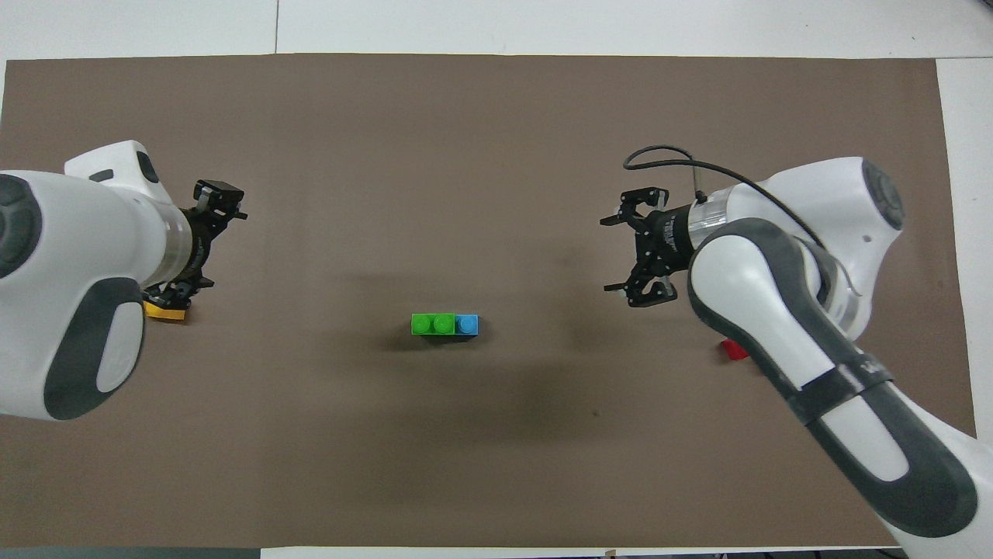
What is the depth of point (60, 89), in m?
0.912
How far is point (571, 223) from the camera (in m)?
0.871
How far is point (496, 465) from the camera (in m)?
0.826
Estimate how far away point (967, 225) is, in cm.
86.8
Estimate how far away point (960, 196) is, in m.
0.877
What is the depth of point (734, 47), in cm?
90.4
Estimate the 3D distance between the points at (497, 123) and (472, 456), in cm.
54.1
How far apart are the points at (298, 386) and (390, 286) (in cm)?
21.2
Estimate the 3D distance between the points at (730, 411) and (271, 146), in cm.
86.0
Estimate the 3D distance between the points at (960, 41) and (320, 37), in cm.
109.0
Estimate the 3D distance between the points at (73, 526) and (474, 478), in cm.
61.7
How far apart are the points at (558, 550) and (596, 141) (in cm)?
65.2
